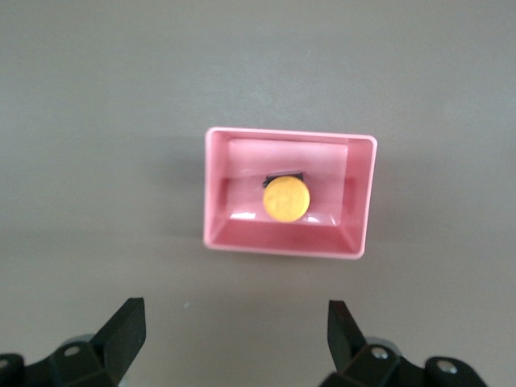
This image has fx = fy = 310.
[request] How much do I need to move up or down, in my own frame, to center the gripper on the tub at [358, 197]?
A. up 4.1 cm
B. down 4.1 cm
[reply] A. up 4.1 cm
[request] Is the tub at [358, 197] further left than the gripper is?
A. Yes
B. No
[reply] B. No
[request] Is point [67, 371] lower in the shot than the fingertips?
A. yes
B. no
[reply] A. yes
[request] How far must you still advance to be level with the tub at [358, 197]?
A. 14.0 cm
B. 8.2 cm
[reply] A. 14.0 cm
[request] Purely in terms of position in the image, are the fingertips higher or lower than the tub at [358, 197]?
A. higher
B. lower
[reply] B. lower
